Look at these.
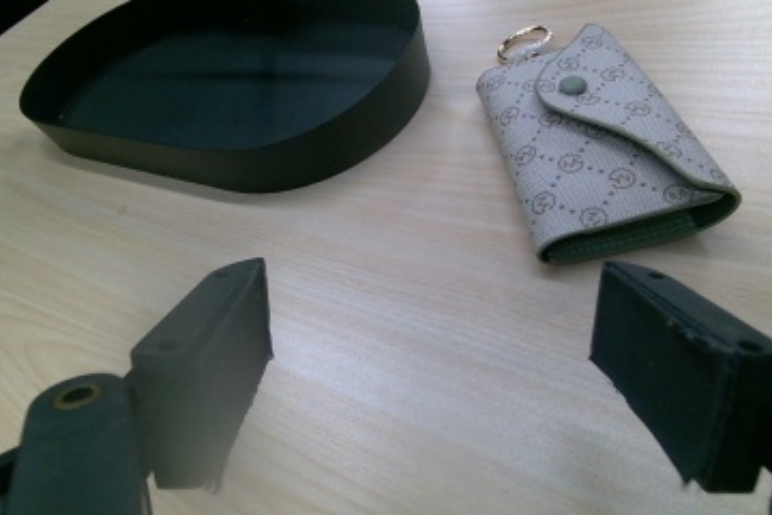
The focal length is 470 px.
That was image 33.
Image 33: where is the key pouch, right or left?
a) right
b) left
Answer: a
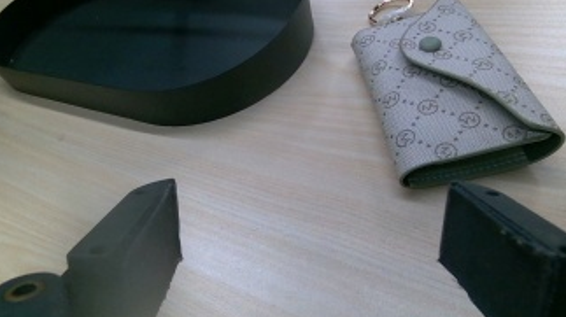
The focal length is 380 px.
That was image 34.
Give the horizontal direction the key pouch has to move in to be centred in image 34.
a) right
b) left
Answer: b
